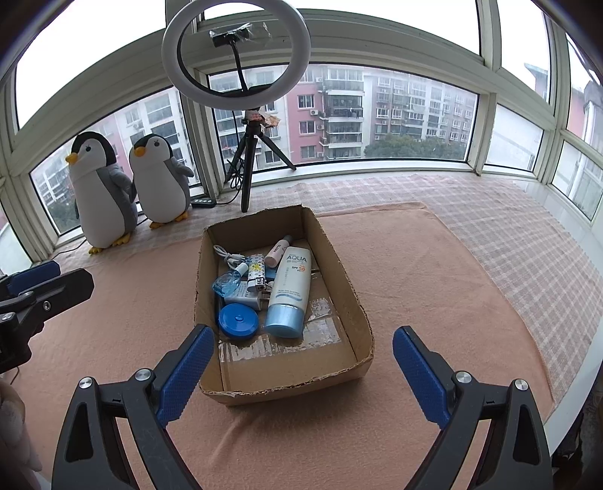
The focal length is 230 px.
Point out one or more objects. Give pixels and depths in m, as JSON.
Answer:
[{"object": "sunscreen tube", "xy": [292, 290], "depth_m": 0.277}, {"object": "cardboard box", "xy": [354, 302], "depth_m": 0.234}, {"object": "pink mat", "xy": [415, 271], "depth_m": 0.331}]

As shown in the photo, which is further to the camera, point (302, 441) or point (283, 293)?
point (283, 293)

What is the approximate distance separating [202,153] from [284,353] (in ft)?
1.467

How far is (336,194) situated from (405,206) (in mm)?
159

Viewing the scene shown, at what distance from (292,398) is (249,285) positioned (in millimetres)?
142

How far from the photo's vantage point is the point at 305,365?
0.781 ft

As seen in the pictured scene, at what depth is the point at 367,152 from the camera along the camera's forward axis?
0.600 meters

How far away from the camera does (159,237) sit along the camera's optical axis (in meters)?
0.442

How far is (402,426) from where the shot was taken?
0.591 ft

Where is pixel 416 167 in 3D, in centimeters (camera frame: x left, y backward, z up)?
(-34.8, -61.0, 28.2)

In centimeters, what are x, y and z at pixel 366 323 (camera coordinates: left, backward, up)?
(-6.2, -21.3, -6.2)

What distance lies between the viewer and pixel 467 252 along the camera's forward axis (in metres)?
0.353

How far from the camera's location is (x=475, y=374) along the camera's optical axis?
8.04 inches

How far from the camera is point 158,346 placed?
0.849 ft

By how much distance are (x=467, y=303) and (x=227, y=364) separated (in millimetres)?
341

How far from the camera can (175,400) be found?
0.207 feet

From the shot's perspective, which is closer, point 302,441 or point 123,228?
point 302,441

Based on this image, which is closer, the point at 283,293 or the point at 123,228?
the point at 283,293
